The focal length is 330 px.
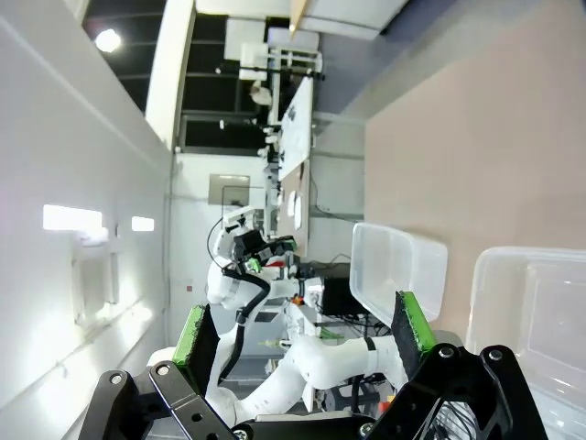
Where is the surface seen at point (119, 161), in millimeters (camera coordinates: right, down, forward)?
(-1778, -668, 3060)

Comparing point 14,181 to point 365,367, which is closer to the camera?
point 365,367

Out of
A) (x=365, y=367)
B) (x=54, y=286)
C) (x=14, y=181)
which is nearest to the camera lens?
(x=365, y=367)

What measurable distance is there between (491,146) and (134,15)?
5571mm

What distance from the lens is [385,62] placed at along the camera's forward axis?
251.5 cm

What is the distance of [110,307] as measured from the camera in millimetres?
2809

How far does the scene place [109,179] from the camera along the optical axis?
9.291 feet

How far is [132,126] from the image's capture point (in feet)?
10.724

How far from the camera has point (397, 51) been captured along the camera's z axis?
2318mm

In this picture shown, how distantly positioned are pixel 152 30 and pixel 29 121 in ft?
11.932

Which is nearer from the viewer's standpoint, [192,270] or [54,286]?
[54,286]

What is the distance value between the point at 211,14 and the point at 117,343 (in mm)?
4899

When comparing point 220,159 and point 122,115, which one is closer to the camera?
point 122,115

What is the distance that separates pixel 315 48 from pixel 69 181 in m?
3.822

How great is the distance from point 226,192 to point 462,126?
4.779 metres

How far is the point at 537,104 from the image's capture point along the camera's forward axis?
0.391 m

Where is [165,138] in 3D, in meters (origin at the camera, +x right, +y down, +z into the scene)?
(-1.869, -1.288, 4.527)

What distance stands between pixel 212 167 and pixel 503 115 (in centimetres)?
495.5

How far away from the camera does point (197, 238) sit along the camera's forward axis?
5.099 metres

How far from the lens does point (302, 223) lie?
85.47 inches

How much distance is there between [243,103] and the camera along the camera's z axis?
5015mm

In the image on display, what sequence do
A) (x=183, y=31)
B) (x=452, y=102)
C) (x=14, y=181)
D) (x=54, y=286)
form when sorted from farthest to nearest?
(x=183, y=31) > (x=54, y=286) > (x=14, y=181) > (x=452, y=102)

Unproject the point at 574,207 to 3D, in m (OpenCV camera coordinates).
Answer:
(0.384, -0.027, 0.338)
